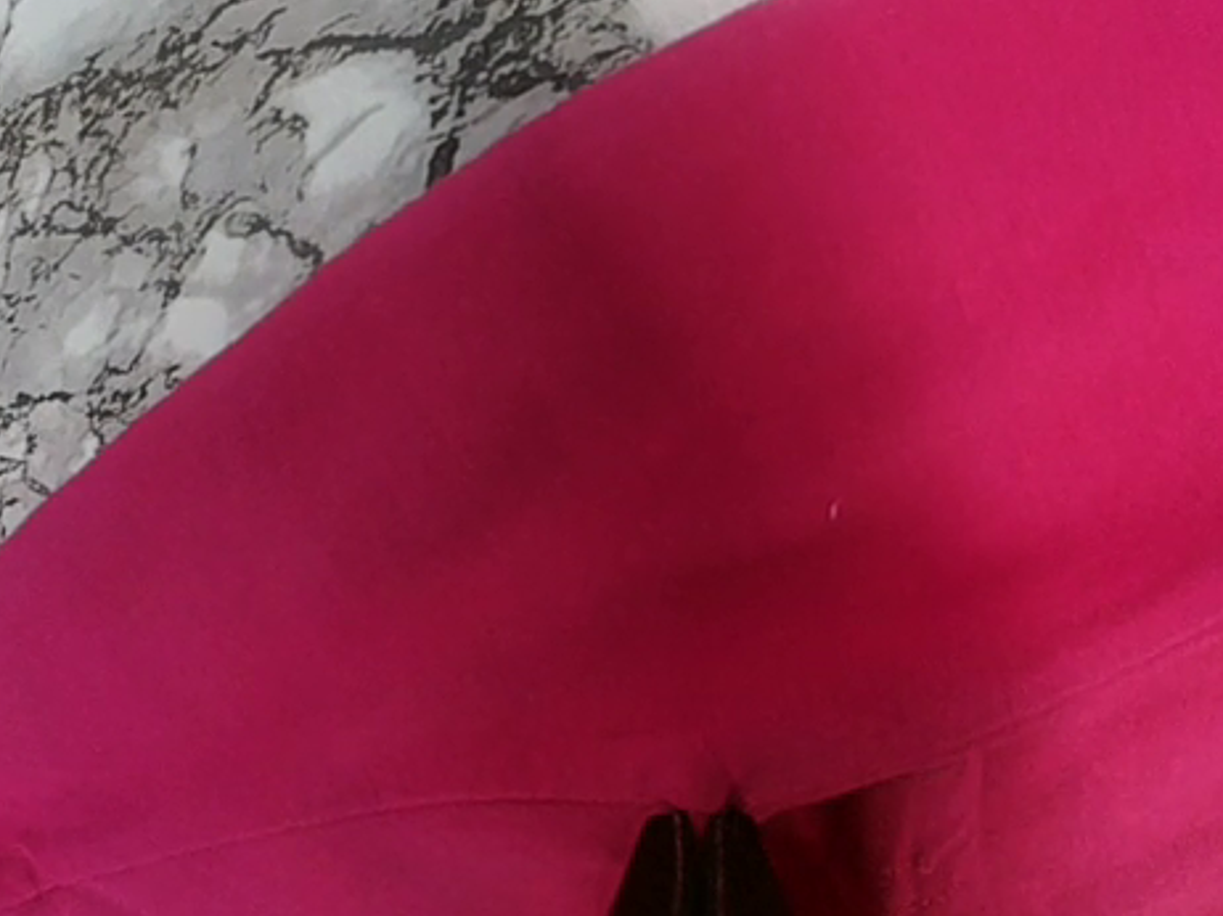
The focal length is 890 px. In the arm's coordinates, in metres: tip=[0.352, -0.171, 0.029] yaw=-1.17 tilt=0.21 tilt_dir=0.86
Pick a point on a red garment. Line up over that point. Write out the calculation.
Red garment: pixel (938, 424)
Where the gripper would land: (715, 764)
Offset right in the image ≈ 0.026 m
Offset up in the image ≈ 0.046 m
Image right, in the arm's axes = (cos(yaw), sin(yaw)) = (cos(-1.17), sin(-1.17)) = (0.390, -0.921)
Image up, in the arm's axes = (-sin(yaw), cos(yaw)) = (0.921, 0.390)
Move = offset right × image right + offset up × image up = 0.026 × (0.390, -0.921) + 0.046 × (0.921, 0.390) = (0.053, -0.006) m
Target = tip + move = (0.352, -0.171) + (0.053, -0.006) = (0.405, -0.177) m
Length of the move = √(0.053² + (-0.006)²) = 0.053 m
Lined up before moving (within 0.02 m)? 0.053 ≥ 0.02, so no
